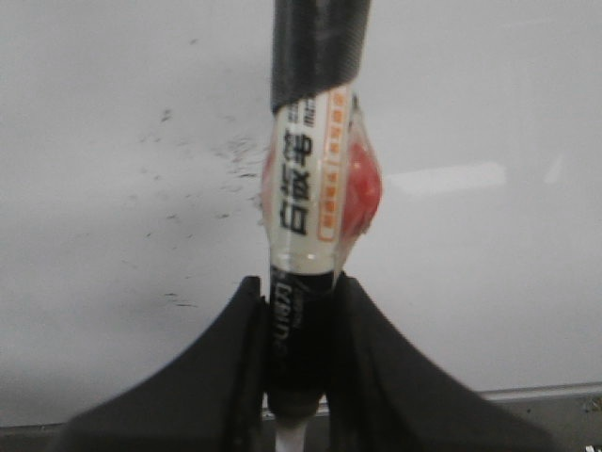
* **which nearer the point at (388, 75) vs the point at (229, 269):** point at (388, 75)
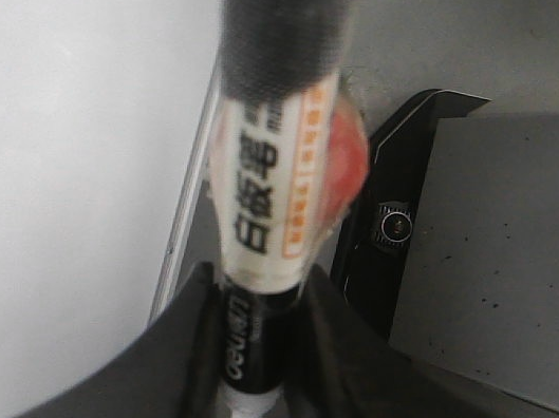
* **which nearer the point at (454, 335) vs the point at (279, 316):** point at (279, 316)
